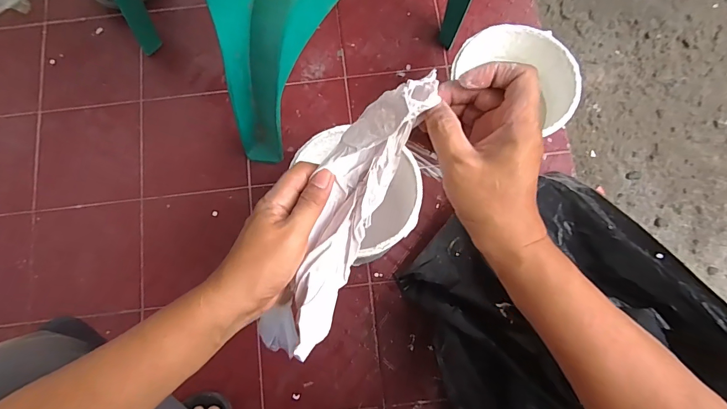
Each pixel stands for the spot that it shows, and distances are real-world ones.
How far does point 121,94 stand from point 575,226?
34.15 inches

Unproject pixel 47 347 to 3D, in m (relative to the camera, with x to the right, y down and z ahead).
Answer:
(-0.305, 0.138, 0.354)

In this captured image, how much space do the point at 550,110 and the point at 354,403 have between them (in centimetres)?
58.0

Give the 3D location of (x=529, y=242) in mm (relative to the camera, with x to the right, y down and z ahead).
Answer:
(113, 26, 269)

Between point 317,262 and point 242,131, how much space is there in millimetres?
396

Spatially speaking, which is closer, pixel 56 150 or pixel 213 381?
pixel 213 381

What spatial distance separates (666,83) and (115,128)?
1.120 m

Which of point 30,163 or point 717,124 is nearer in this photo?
point 30,163

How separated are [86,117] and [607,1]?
112.7cm

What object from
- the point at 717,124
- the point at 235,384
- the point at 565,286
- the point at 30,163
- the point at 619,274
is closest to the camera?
the point at 565,286

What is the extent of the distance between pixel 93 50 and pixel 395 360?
861 millimetres

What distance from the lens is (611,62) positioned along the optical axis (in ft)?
2.766

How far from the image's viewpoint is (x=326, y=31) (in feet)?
2.603

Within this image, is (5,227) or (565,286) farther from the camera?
(5,227)

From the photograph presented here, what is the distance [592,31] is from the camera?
0.860 metres

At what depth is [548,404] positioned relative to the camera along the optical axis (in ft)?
1.492

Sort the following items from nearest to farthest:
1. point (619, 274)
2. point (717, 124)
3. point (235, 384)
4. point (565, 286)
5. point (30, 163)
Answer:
point (565, 286), point (619, 274), point (235, 384), point (30, 163), point (717, 124)

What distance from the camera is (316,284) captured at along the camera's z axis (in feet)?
1.006

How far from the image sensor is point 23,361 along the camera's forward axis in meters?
0.342

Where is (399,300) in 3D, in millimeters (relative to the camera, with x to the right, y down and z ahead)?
(63, 170, 678)

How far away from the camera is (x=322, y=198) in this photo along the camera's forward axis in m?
0.315

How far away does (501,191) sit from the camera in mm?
264

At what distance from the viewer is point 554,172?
717 mm
